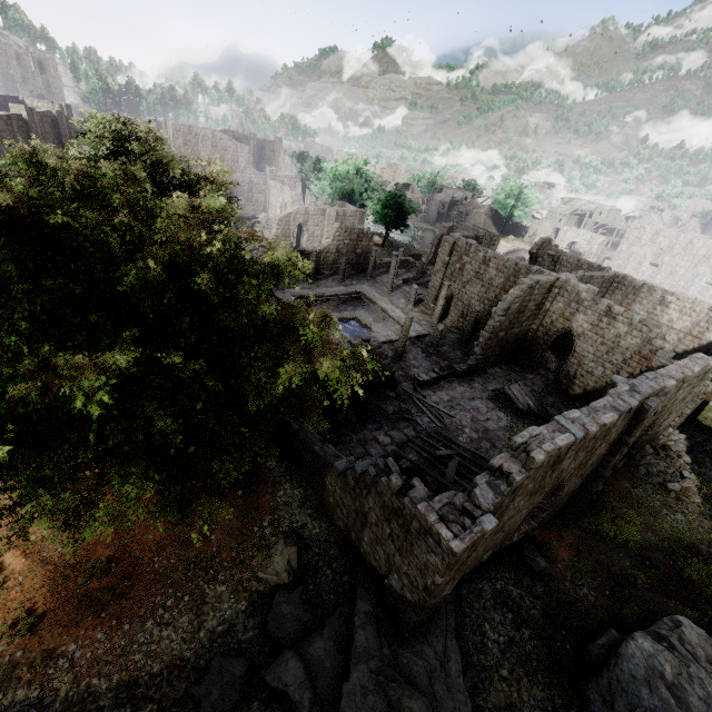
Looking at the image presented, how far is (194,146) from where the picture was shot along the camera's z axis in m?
52.0

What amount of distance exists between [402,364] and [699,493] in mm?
16754

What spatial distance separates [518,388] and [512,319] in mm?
4756

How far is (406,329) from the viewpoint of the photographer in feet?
77.2

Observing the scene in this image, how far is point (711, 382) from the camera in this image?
18453 mm

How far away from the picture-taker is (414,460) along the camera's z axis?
16.3 m

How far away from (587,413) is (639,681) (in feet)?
23.6

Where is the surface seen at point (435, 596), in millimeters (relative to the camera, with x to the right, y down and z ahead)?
(2044, 6189, 9148)

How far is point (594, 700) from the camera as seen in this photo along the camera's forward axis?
9.89 metres

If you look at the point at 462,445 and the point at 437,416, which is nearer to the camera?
the point at 462,445

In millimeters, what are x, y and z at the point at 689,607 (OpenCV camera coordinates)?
(11984, 9063, 12805)

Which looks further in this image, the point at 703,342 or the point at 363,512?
the point at 703,342

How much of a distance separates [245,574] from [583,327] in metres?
23.9

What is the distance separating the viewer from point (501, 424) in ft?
68.4

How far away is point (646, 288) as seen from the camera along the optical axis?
92.5 ft

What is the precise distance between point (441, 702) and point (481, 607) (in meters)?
3.35

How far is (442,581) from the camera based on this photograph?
8.42 metres

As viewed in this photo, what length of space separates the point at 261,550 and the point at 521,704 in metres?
8.91

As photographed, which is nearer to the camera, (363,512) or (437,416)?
(363,512)

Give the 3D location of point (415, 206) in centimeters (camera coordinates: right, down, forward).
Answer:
(914, -2297, 5466)

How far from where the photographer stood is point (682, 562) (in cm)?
1430

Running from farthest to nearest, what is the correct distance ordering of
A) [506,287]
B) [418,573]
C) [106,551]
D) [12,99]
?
[12,99], [506,287], [106,551], [418,573]

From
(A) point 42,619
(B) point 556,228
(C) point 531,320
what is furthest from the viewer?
(B) point 556,228
